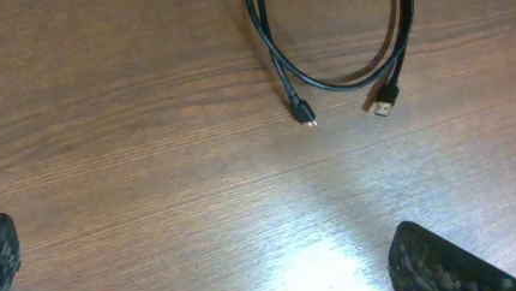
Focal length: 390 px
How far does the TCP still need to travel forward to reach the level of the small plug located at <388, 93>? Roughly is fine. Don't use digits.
twenty-six centimetres
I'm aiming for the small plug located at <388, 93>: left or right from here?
right
